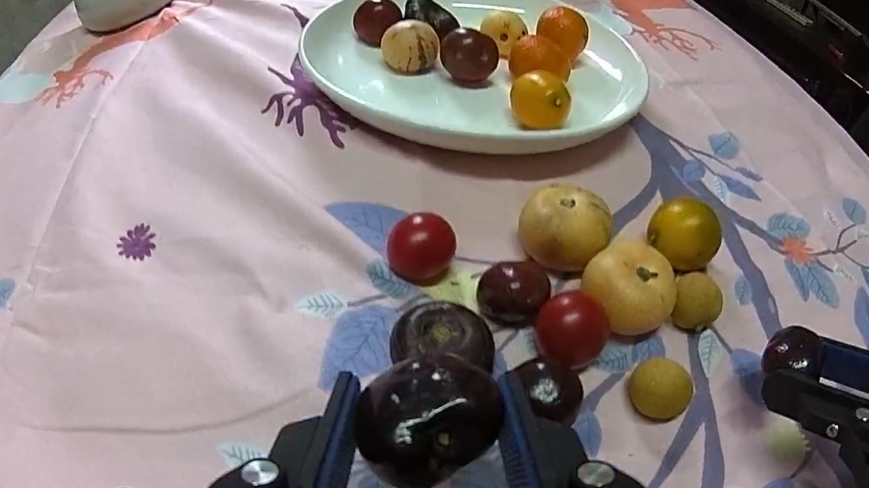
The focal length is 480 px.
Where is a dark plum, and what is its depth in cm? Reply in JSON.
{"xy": [427, 415], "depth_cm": 10.4}
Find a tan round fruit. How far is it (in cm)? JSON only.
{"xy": [626, 278], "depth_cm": 19.1}
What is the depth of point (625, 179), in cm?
27.8
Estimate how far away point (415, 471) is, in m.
0.10
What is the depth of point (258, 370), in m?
0.19
